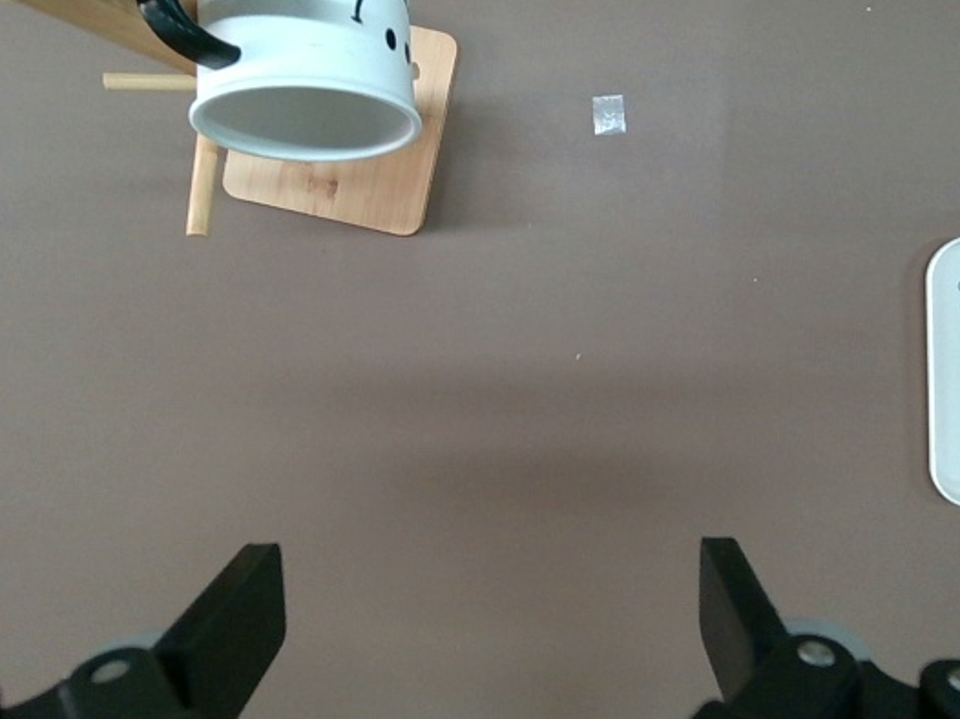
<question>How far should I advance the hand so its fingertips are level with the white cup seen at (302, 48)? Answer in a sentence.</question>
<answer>The along-axis distance from the fingertips to the white cup seen at (302, 48) works out to 0.117 m.</answer>
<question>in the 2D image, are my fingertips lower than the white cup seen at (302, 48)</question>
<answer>Yes.</answer>
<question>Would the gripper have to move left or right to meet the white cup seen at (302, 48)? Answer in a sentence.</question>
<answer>Horizontally, the white cup seen at (302, 48) is offset from the gripper to the left.</answer>
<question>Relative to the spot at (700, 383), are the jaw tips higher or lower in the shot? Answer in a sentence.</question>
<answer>In the shot, the jaw tips appear lower than the spot at (700, 383).</answer>
